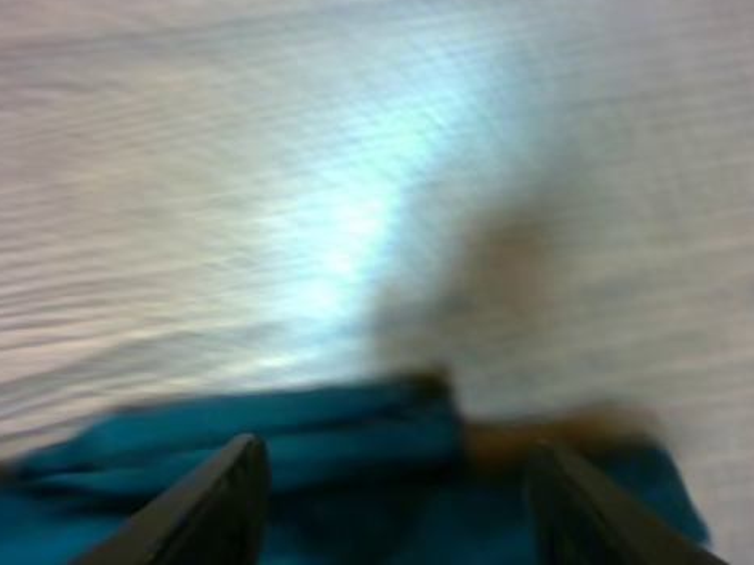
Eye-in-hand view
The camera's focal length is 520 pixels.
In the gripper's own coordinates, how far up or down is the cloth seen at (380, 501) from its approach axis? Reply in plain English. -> The up/down offset of the cloth seen at (380, 501) from the tool axis, in the end effector's frame, is 0.064 m down.
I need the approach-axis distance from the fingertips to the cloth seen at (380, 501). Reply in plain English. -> Measured along the approach axis, the fingertips are short of the cloth seen at (380, 501) by 0.049 m.
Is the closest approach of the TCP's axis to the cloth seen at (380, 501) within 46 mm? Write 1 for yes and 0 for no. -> 0
